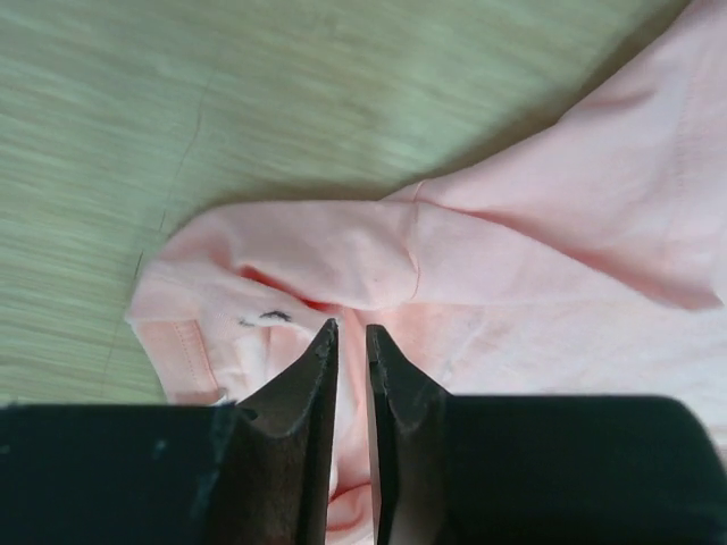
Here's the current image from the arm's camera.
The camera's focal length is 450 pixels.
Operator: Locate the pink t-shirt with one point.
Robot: x=546, y=227
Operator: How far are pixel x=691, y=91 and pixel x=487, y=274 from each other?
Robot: 116 millimeters.
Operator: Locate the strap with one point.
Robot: I can't spot any strap.
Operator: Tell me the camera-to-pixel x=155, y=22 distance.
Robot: 166 millimeters.
